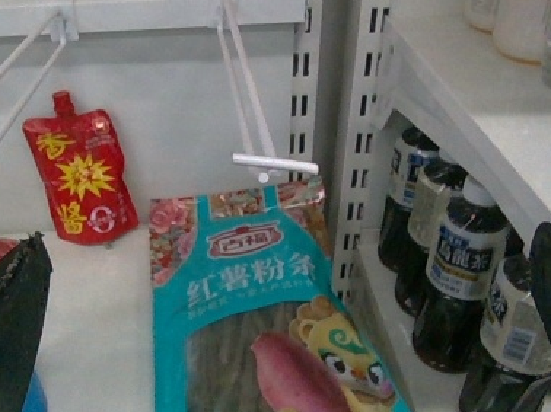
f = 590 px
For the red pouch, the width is 92 millimetres.
